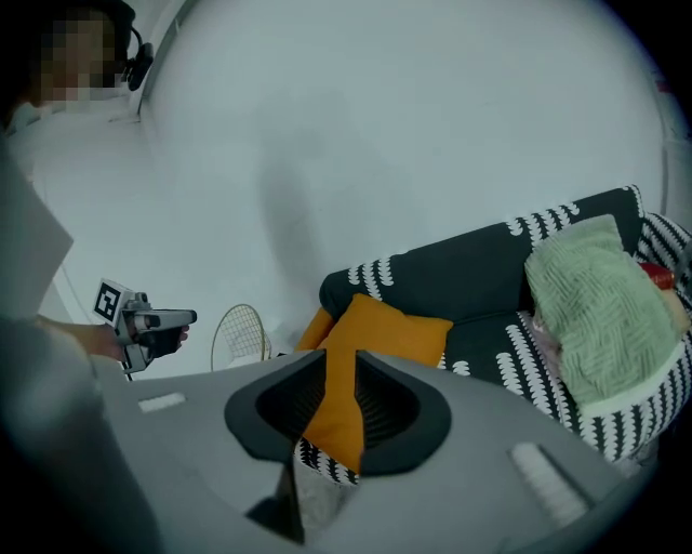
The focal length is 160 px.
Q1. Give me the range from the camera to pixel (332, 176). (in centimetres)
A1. 56cm

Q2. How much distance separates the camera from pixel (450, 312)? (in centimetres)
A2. 58cm

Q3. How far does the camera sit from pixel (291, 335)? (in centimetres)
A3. 114cm

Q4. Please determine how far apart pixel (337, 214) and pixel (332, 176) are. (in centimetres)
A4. 15cm

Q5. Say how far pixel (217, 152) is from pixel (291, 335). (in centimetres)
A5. 123cm

